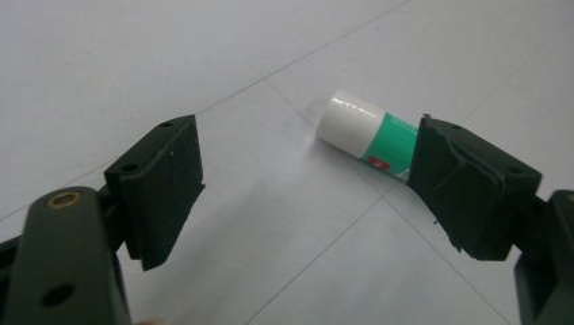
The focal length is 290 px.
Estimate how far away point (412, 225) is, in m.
0.134
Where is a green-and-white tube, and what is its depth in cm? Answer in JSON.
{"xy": [358, 127], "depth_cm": 12.9}
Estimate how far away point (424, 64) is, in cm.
18.9
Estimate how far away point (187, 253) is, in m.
0.116
